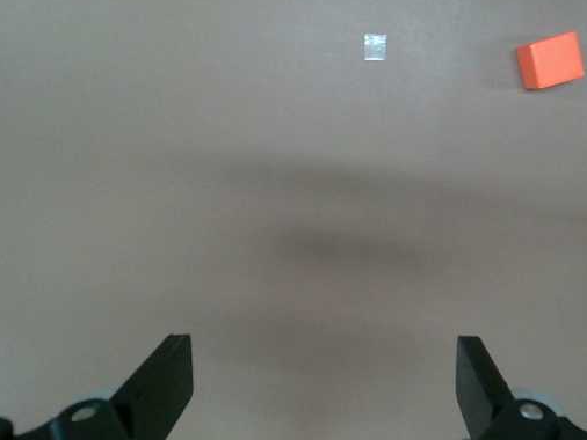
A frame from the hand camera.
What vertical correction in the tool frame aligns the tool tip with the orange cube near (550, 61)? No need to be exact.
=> up: 0.16 metres
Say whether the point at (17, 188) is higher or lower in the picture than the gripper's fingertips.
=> higher
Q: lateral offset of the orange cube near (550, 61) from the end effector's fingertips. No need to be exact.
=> right: 0.22 metres
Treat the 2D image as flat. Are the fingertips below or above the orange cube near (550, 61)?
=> below
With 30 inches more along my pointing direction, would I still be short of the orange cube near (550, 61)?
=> no
